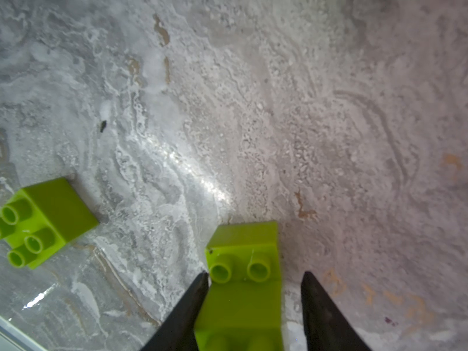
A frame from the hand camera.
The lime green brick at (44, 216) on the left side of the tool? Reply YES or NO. YES
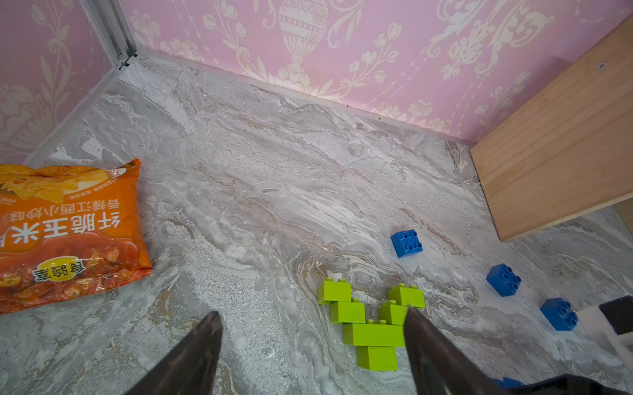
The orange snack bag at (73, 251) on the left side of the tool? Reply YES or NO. YES
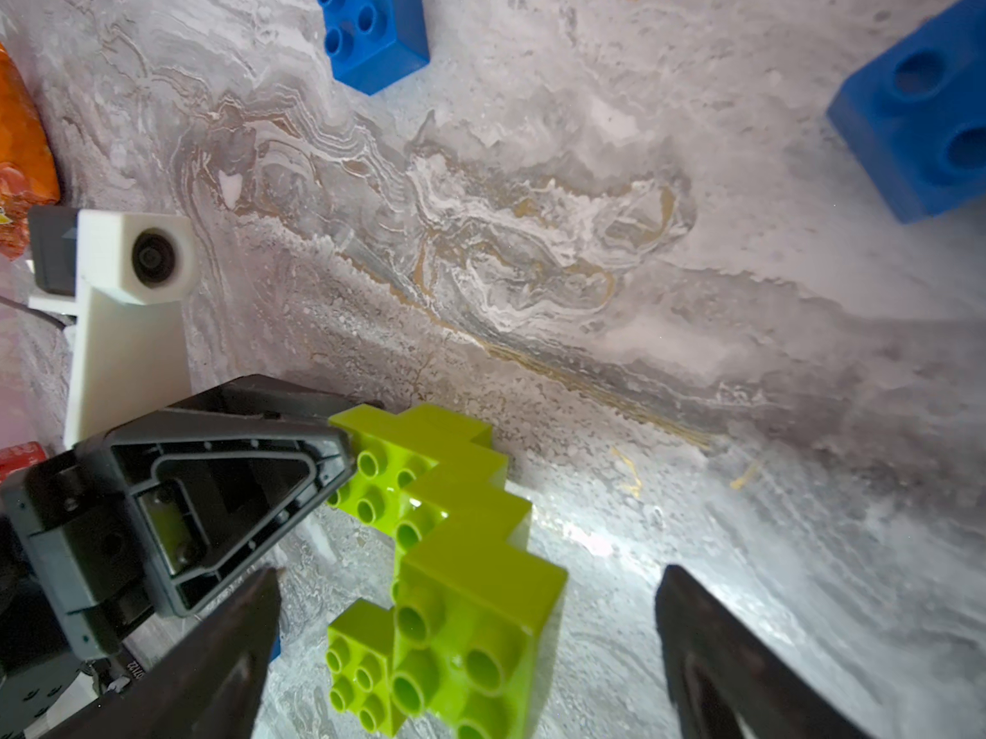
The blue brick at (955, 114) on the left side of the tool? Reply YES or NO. NO
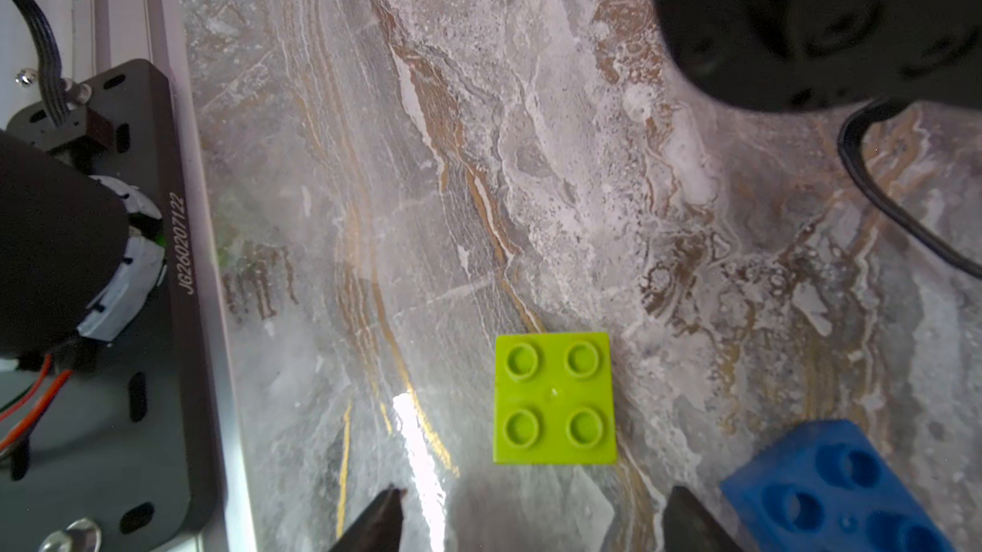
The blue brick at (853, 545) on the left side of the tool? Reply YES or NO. NO
